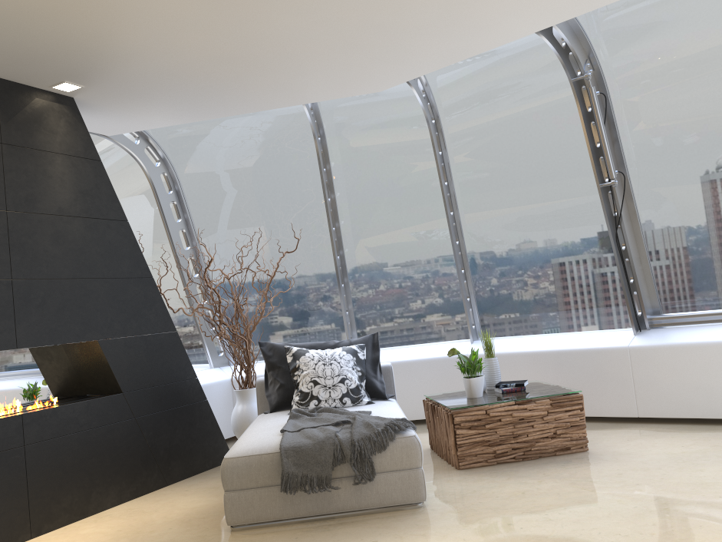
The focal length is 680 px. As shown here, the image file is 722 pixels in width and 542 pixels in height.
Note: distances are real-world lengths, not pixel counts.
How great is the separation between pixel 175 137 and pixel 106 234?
2.03m

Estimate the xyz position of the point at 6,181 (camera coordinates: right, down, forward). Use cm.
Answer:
(-225, -57, 432)

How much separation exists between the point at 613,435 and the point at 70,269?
13.6ft

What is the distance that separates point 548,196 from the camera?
611 centimetres

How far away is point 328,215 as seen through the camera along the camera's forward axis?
661 cm

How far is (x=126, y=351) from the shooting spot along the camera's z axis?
5.01 meters

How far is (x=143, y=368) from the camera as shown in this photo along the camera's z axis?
202 inches

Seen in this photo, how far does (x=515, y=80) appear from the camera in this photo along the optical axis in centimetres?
585

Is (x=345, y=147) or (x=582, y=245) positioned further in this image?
(x=345, y=147)

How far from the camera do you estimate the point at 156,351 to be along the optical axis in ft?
17.3

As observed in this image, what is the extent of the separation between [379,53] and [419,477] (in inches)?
110

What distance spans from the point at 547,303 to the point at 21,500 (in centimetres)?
459

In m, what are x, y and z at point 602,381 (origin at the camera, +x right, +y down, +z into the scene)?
(2.02, 0.92, 5.68)

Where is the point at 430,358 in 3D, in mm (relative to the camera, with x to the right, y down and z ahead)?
(676, 843, 6596)

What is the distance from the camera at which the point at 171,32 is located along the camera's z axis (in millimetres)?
3988

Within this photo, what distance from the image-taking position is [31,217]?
4447 mm

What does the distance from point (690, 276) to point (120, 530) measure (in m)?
4.66

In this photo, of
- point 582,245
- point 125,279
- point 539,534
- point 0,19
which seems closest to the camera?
point 539,534

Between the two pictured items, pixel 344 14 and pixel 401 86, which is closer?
pixel 344 14

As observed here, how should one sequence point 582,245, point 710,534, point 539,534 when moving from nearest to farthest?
point 710,534 < point 539,534 < point 582,245

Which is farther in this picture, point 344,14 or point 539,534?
point 344,14

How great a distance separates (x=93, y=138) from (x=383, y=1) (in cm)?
344

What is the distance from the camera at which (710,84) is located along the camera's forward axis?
16.6ft
